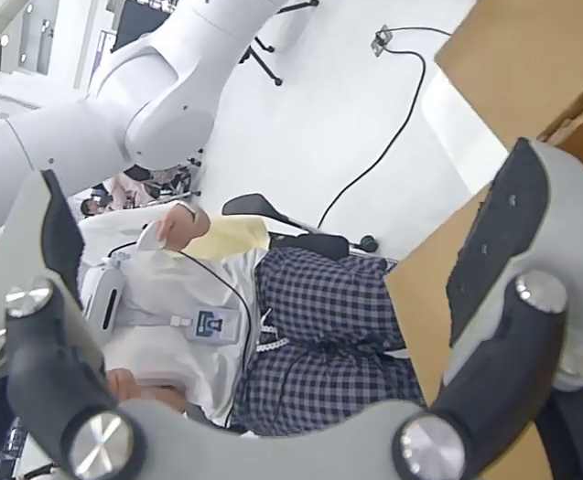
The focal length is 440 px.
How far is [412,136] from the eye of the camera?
5.140ft

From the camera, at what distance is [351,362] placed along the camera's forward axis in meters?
0.889

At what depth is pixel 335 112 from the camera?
2099 mm

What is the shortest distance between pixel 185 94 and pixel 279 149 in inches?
88.15

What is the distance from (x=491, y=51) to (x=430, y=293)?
171mm

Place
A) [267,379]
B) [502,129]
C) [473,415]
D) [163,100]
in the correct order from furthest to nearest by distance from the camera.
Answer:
[267,379] > [163,100] > [502,129] > [473,415]

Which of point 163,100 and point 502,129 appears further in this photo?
point 163,100

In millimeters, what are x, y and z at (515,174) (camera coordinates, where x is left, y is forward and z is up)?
(-49, 94, 14)

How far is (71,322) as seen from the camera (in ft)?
0.265

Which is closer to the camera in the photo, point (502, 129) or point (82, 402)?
point (82, 402)

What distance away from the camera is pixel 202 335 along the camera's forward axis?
3.107ft

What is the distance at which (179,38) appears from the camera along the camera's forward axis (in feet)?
1.268

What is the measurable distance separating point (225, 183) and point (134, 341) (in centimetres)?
253.8

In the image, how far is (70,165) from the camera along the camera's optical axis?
1.323ft

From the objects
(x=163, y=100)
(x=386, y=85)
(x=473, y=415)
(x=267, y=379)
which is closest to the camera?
(x=473, y=415)

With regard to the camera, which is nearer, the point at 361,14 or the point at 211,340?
the point at 211,340

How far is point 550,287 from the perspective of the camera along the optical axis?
75 millimetres

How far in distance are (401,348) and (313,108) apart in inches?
66.95

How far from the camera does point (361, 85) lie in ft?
6.335

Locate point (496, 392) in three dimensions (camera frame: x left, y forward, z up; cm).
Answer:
(-3.0, 7.0, -2.3)

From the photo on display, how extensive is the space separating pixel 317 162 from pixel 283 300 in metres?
1.307

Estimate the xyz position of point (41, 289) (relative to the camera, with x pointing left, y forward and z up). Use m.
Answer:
(0.046, 0.081, -0.009)

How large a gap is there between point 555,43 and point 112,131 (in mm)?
385
